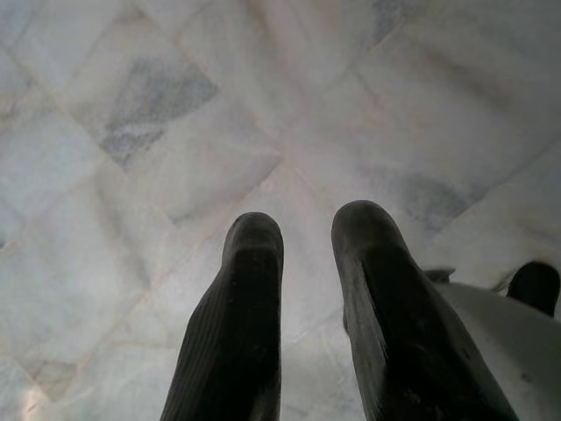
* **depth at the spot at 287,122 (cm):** 66.3
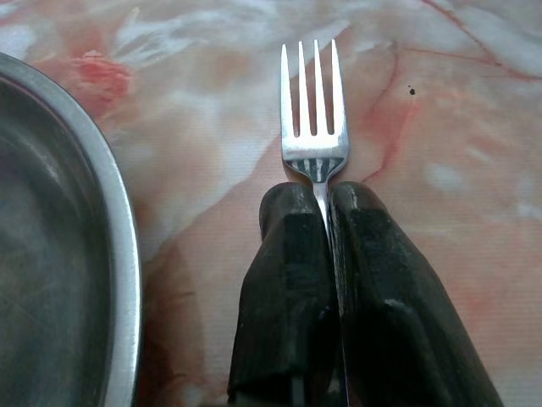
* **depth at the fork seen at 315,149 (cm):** 11.2
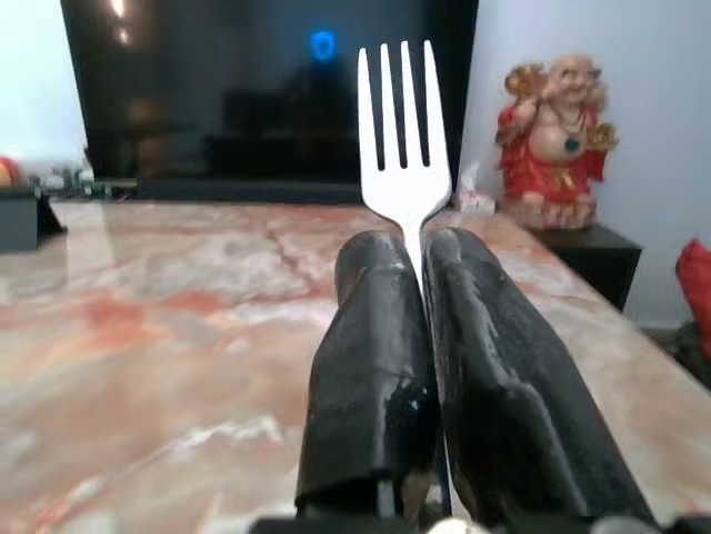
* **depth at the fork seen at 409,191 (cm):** 11.3
